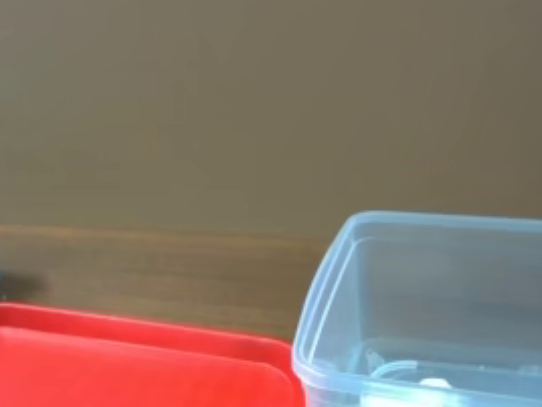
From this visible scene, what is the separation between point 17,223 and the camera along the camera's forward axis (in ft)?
2.31

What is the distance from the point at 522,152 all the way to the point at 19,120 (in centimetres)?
48.0

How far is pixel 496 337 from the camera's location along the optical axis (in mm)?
418

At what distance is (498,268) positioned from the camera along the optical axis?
39.7 centimetres

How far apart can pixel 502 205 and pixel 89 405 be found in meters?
0.39

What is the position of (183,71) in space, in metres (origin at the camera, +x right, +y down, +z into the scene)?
(-0.081, -0.119, 0.610)

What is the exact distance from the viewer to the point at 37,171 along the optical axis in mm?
682

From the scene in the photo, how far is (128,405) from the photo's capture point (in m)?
0.40

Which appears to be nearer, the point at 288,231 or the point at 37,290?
the point at 37,290

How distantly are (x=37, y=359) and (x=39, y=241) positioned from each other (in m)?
0.23

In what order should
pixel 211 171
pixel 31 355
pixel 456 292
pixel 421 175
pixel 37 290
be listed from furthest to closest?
pixel 211 171 → pixel 421 175 → pixel 37 290 → pixel 31 355 → pixel 456 292

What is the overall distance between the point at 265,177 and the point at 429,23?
19.6cm

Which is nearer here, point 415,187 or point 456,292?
point 456,292

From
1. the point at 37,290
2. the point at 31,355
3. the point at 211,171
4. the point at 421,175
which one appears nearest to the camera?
the point at 31,355

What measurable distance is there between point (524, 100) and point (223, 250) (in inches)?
11.38

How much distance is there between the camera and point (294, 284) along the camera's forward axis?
54.7 centimetres

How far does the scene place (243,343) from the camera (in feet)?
1.45

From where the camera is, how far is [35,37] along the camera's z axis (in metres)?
0.63

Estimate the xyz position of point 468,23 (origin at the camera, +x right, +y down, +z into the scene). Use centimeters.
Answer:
(15.7, -14.3, 54.7)

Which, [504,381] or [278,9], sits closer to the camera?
[504,381]

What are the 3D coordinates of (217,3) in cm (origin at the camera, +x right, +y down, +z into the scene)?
(-4.7, -17.1, 58.1)

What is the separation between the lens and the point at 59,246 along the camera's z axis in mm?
640

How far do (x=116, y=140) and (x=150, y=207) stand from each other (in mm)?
75
